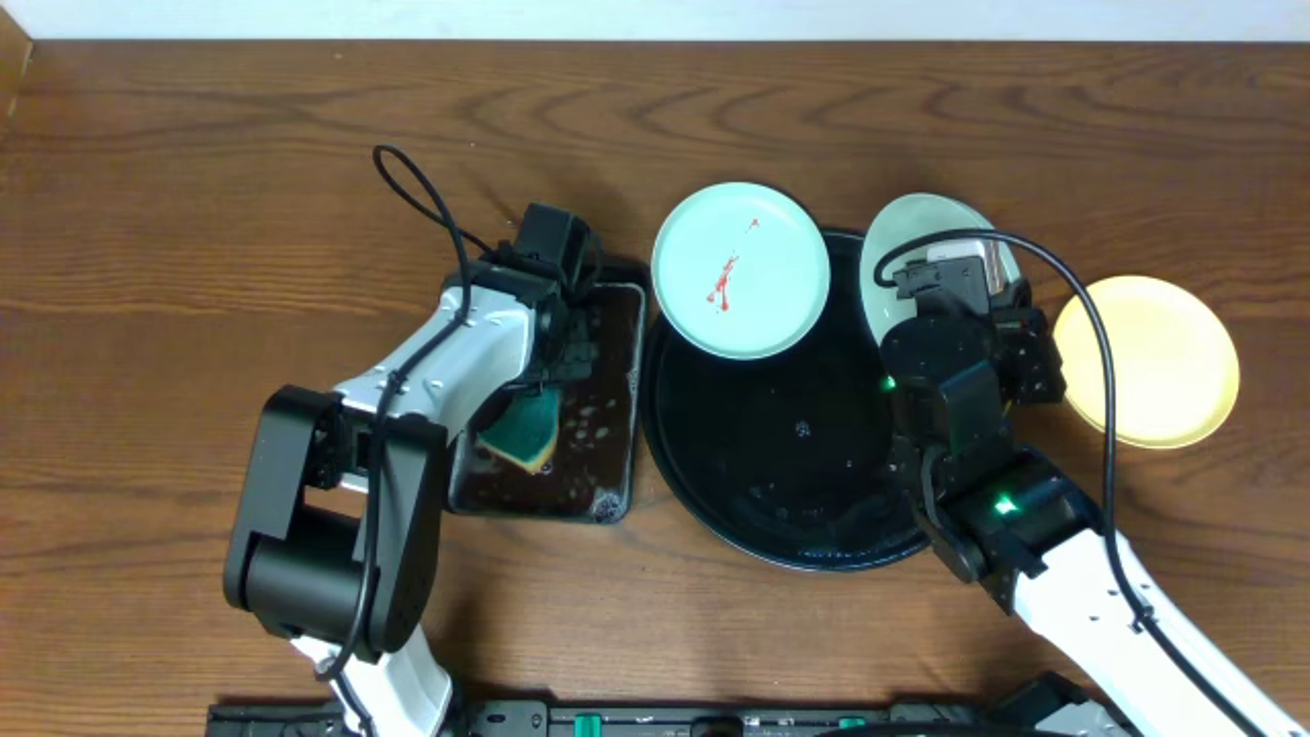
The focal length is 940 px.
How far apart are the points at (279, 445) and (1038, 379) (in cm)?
49.0
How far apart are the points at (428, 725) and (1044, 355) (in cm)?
50.0
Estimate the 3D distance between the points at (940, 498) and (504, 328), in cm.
29.8
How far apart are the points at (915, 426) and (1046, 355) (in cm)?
12.2
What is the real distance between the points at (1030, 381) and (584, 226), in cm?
36.1
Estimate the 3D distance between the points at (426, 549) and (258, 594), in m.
0.086
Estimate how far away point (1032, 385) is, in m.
0.655
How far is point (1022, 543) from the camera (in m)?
0.533
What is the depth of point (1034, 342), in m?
0.628
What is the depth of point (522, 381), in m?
0.842
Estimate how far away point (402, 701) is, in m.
0.613
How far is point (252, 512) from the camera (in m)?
0.478
